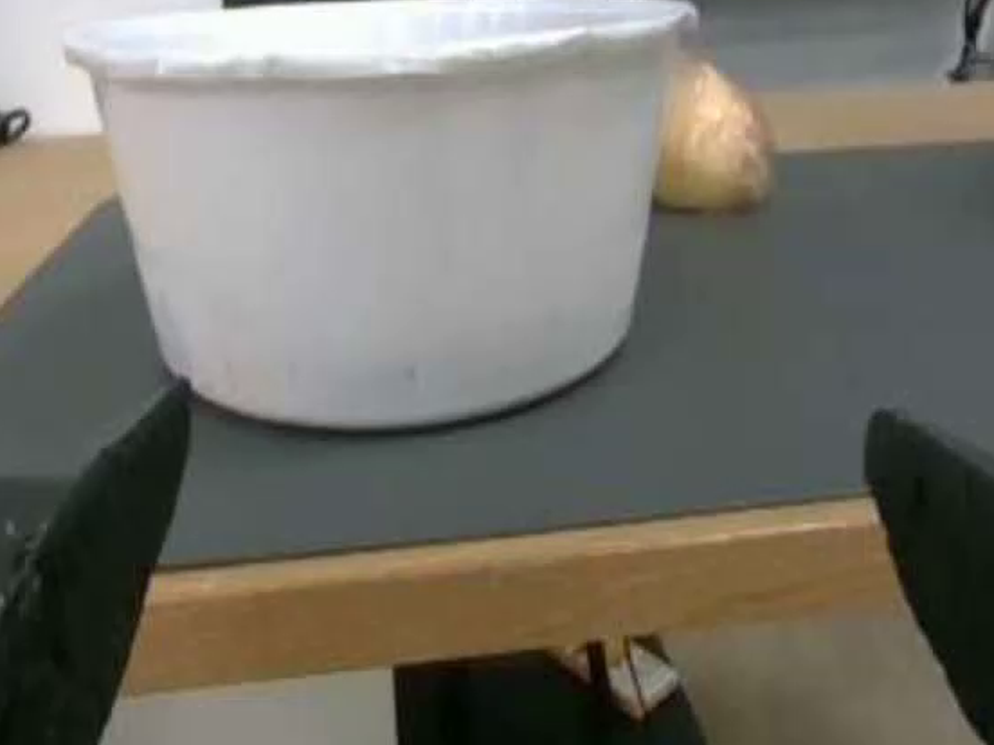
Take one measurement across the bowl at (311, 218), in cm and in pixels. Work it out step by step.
Real size ~ 17.8 cm
Endpoints: (128, 228), (650, 201)
Size in the image = sqrt((650 - 128)**2 + (228 - 201)**2) = 523 px
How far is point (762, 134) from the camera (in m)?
0.501
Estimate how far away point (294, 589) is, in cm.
24.1
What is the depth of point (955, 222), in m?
0.479
